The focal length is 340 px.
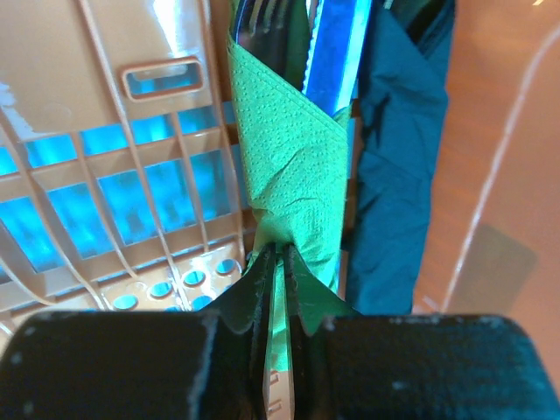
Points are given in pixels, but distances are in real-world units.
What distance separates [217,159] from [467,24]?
4.62 inches

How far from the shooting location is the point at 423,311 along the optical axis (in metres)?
0.22

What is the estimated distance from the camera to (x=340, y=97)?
12.2 centimetres

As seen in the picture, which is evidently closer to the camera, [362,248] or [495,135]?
[495,135]

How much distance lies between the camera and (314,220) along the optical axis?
0.14 metres

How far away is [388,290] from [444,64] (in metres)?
0.13

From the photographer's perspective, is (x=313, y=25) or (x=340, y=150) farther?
(x=340, y=150)

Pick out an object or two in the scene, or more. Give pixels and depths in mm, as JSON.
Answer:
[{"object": "olive-green paper napkin", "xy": [293, 174], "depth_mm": 129}, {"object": "blue handle", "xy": [338, 47], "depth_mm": 112}, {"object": "dark teal sheet", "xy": [397, 158], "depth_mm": 155}]

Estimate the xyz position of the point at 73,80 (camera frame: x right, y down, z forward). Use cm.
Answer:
(-6.6, -4.2, 10.7)

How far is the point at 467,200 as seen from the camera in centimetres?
16.6

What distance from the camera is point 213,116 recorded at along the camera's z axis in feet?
0.44

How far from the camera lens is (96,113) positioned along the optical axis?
115 mm

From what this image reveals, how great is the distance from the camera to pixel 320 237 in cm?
14.6

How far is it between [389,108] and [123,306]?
152 mm

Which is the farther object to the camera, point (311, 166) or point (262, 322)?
point (311, 166)

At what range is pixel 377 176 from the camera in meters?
0.16

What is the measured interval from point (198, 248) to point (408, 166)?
108 mm

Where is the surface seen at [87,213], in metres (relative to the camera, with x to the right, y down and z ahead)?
(-0.076, 0.000, 0.132)
